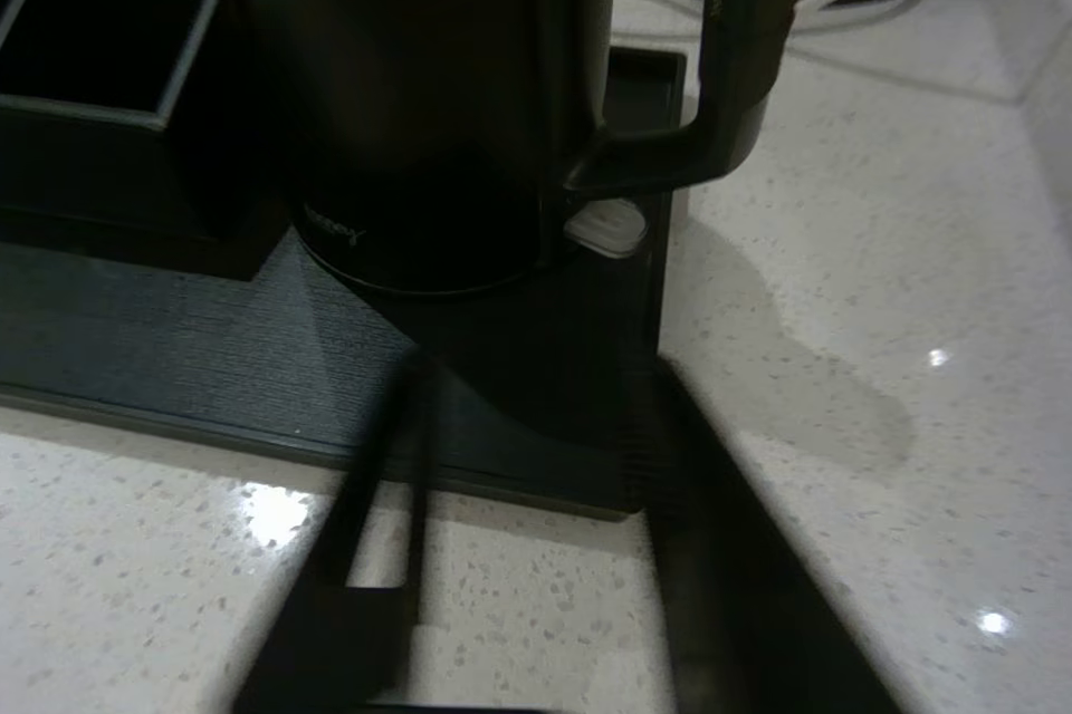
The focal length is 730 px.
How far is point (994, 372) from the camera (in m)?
0.26
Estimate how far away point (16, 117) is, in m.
0.26
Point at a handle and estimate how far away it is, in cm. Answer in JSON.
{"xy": [659, 161], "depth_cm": 22.9}
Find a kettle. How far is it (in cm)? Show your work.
Pixel: (451, 150)
Edges: (277, 141), (754, 141)
Span in the image = 754 - 277 = 477 px
Physical span ≈ 15.1 cm
Depth = focal length * physical span / span in the image = 730 * 15.1 / 477 = 23.1 cm
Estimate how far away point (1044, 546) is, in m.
0.23
